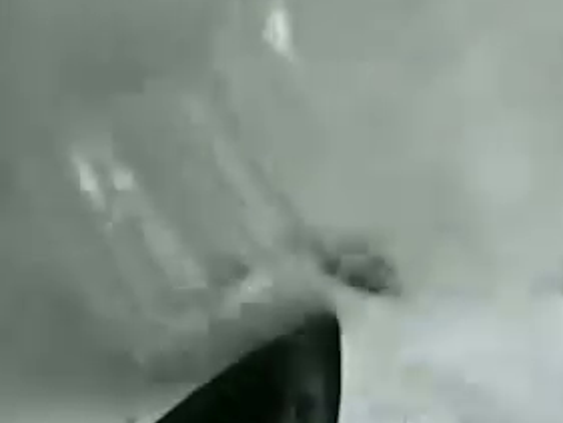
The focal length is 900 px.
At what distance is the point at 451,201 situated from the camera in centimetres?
14.5

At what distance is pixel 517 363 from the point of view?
176 millimetres

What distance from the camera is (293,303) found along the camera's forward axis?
0.141m

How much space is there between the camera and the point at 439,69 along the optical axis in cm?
12.9

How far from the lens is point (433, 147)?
0.448ft

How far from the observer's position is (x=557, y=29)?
13.4cm

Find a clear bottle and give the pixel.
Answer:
(363,75)

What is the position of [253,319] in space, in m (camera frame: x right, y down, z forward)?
(-0.004, 0.016, 0.139)

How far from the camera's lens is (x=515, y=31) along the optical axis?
0.131 m

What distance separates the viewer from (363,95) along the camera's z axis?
12.6cm
